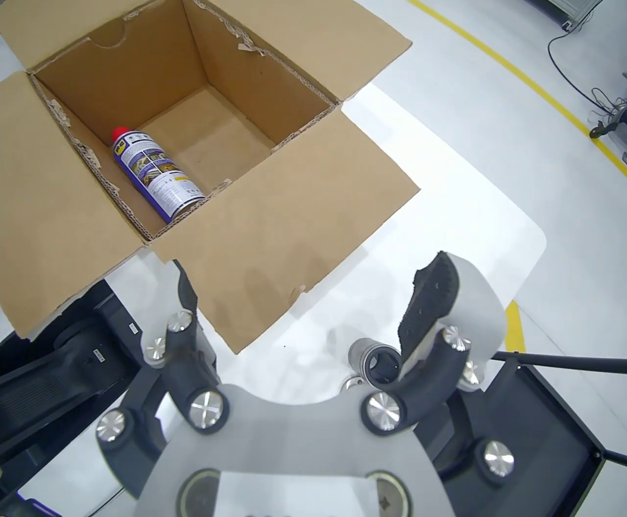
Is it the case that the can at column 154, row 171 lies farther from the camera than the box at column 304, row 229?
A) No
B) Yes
B
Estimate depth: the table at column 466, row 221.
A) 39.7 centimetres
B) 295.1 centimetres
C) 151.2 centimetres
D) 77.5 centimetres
A
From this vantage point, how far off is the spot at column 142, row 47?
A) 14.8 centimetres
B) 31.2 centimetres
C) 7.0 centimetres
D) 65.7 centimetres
B
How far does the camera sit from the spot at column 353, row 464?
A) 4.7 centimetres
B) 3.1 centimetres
A
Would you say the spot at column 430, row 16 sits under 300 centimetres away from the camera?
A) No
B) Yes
B
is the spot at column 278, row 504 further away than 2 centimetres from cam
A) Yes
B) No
A
